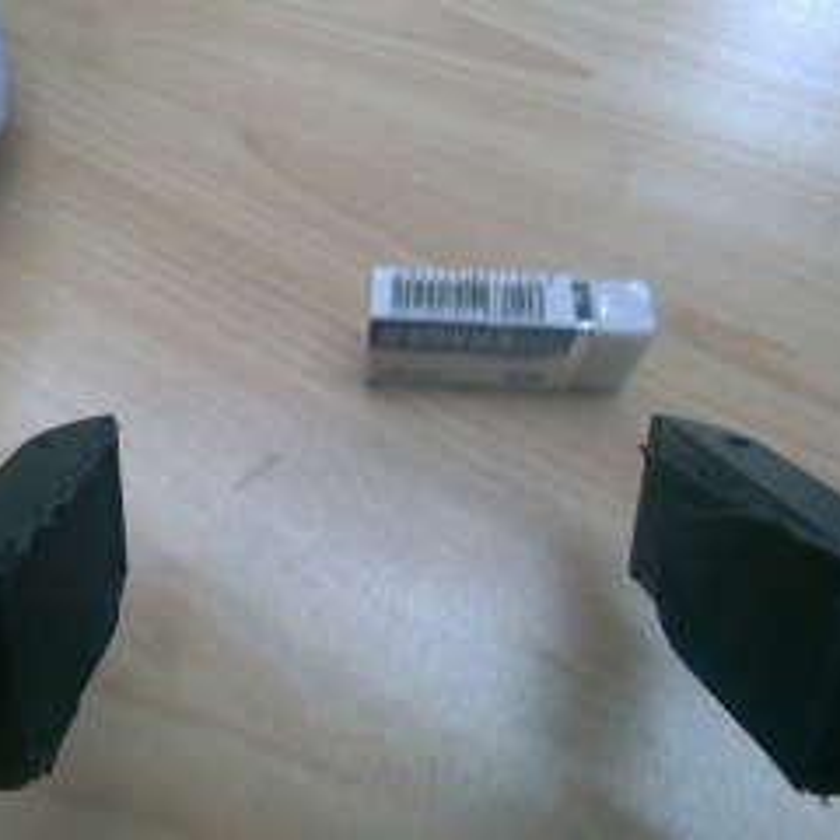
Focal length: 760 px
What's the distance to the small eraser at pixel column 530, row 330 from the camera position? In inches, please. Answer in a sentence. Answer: Measured from the camera, the small eraser at pixel column 530, row 330 is 4.5 inches away.
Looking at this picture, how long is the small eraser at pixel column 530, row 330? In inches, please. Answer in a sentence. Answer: In real life, the small eraser at pixel column 530, row 330 is about 1.7 inches long.
